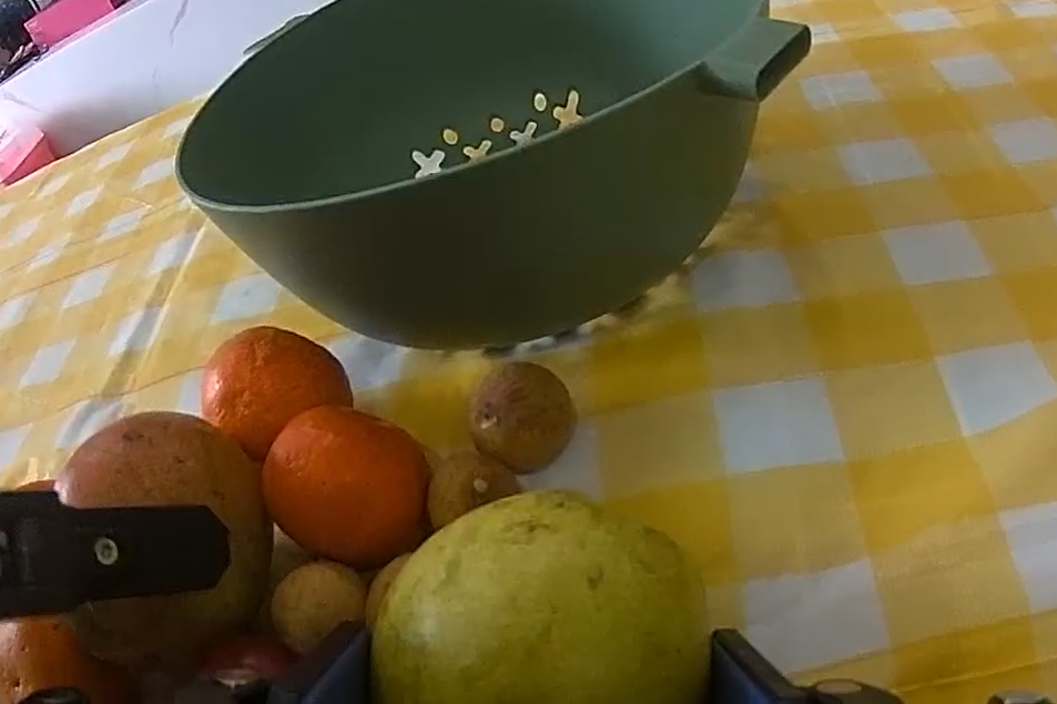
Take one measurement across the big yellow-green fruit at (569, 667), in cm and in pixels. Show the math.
Real span ≈ 5.2 cm
Edge pixels: (371, 681), (710, 658)
Span in pixels = √((710 - 371)² + (681 - 658)²) = 340 px
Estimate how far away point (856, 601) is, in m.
0.172
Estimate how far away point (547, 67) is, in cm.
32.6
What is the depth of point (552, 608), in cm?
11.5
